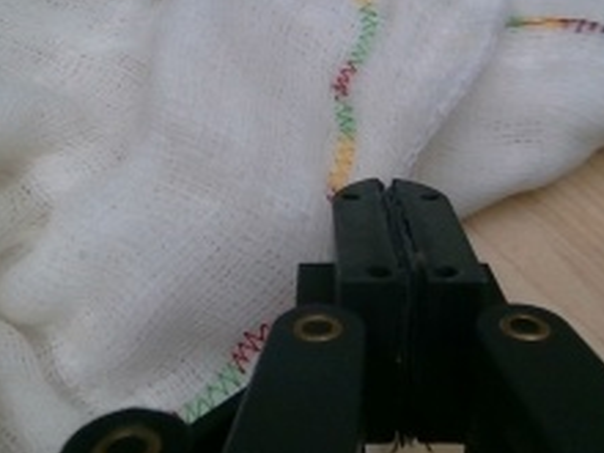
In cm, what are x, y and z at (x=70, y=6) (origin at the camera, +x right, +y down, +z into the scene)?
(-5.5, -5.2, 14.1)

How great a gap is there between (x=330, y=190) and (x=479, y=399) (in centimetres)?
5.6

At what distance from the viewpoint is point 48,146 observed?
123 millimetres

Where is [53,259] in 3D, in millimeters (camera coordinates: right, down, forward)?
(-42, 5, 104)

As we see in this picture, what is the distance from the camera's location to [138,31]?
0.454 ft

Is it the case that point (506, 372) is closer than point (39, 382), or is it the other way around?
point (506, 372)

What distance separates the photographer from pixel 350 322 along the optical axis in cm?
7.0

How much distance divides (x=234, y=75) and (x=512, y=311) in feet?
0.252

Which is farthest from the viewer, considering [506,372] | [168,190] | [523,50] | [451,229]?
[523,50]

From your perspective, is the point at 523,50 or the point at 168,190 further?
the point at 523,50

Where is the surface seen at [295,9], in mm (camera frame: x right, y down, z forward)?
(-1, -50, 136)

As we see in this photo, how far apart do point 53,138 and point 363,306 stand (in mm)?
80

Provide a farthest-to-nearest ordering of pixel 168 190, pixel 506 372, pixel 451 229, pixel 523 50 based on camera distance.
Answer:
pixel 523 50 > pixel 168 190 > pixel 451 229 > pixel 506 372

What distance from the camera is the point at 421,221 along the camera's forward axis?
8.8 centimetres

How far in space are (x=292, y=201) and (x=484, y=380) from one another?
5.4 cm

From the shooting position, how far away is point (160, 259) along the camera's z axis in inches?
3.99

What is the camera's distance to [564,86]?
13.0 centimetres

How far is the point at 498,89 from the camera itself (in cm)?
13.1

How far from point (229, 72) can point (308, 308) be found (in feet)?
0.217

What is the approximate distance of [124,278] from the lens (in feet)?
0.331

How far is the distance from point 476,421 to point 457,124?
0.241ft

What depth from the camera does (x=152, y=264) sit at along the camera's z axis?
0.101 m
